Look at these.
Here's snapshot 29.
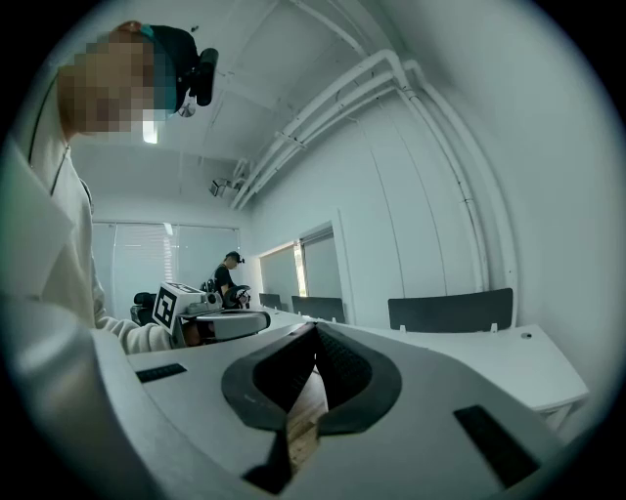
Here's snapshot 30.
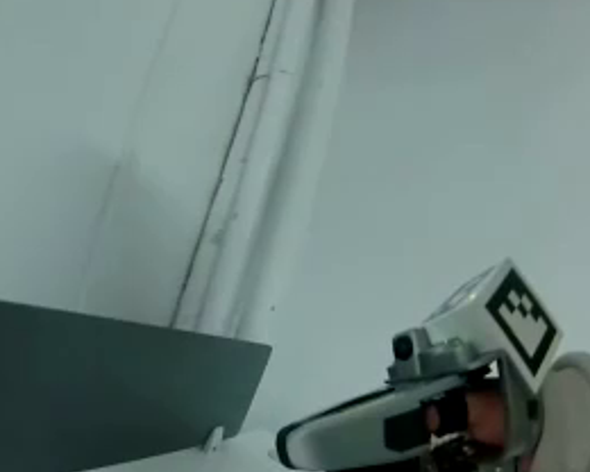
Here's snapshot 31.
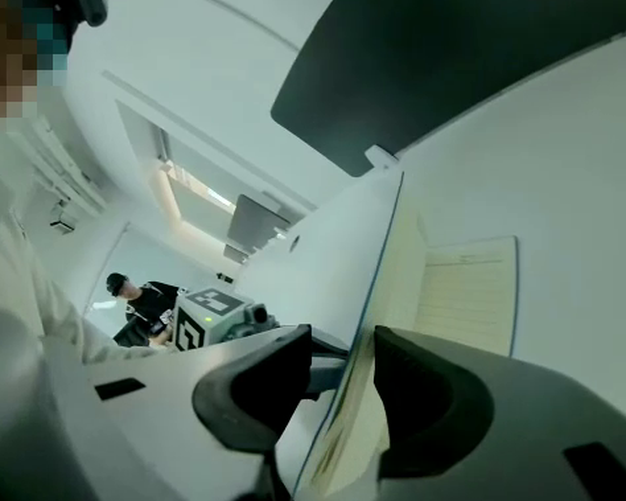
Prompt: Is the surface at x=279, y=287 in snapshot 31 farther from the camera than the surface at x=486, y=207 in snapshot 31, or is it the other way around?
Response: The surface at x=279, y=287 in snapshot 31

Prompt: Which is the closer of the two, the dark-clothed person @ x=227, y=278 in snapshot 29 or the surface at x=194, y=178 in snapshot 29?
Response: The dark-clothed person @ x=227, y=278 in snapshot 29

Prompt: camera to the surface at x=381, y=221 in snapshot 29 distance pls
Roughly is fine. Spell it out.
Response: One hundred fifteen centimetres

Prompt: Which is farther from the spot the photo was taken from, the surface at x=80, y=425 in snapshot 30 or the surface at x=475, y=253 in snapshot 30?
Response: The surface at x=475, y=253 in snapshot 30

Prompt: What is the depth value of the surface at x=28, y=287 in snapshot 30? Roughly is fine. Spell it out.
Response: Thirty-seven centimetres

